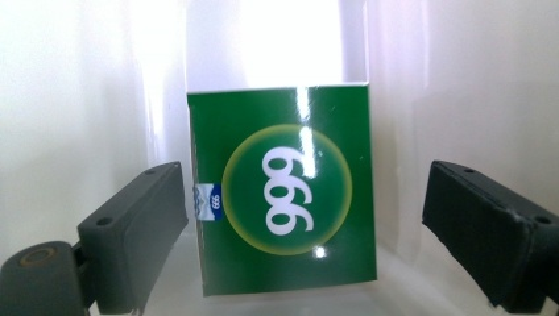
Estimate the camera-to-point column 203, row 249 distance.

Close to 12.2 centimetres.

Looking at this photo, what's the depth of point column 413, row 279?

20.1 centimetres, roughly.

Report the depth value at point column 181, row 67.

19.2 centimetres from the camera.

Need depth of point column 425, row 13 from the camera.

About 19.1 centimetres from the camera.

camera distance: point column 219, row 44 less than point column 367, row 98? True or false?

False

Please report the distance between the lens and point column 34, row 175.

I'd estimate 19.5 centimetres.

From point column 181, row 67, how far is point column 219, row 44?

Just about 3.0 centimetres.

